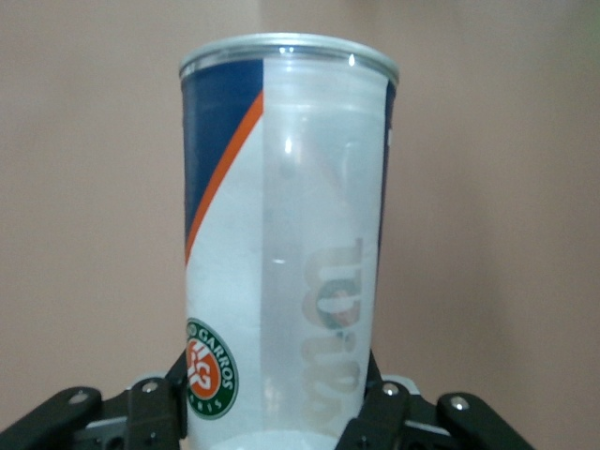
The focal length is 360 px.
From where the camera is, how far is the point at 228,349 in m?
0.103

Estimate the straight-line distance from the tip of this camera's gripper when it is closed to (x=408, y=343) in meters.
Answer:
0.171

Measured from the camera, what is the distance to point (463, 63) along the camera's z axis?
41.7 centimetres

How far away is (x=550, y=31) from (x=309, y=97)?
19.93 inches

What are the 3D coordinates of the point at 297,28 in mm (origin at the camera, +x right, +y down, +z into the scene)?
(-6, -238, 428)

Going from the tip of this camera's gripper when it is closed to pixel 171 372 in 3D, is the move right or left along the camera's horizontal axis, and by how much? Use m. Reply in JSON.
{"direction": "left", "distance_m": 0.036}

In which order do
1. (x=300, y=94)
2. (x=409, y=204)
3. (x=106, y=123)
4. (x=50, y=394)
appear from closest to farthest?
1. (x=300, y=94)
2. (x=50, y=394)
3. (x=409, y=204)
4. (x=106, y=123)

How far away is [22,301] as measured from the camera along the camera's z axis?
30.3 cm

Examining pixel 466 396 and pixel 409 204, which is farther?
pixel 409 204

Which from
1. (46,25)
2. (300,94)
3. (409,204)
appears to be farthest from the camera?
(46,25)

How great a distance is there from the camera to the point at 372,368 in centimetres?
12.9

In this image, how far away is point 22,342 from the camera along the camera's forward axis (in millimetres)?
291

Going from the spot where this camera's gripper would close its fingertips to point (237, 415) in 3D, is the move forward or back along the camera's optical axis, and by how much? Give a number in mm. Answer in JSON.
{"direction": "back", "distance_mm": 60}

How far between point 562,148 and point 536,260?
135mm

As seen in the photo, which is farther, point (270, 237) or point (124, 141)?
point (124, 141)

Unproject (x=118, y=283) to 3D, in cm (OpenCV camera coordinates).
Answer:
(-15.9, 4.7, 31.1)

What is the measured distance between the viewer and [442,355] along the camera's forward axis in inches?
11.72

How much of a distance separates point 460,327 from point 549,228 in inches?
5.38

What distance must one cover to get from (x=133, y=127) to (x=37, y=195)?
4.31 inches

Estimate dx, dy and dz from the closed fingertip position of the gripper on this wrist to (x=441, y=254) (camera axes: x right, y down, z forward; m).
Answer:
(0.136, -0.039, 0.166)

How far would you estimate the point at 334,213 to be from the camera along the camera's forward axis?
9.8 cm

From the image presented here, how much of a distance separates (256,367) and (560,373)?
30.7 cm

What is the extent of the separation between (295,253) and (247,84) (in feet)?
0.148

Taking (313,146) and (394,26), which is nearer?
(313,146)

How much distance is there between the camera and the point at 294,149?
0.093 m

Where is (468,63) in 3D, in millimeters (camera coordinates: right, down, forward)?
(191, -192, 417)

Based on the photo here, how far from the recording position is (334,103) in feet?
0.307
